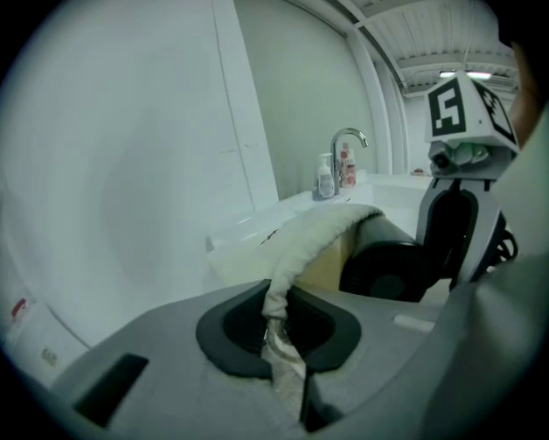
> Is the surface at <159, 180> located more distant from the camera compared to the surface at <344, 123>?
No.
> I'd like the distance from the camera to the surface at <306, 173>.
Approximately 686 mm.
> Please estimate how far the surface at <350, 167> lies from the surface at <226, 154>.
The distance is about 547 mm.
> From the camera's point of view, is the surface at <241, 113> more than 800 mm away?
No.
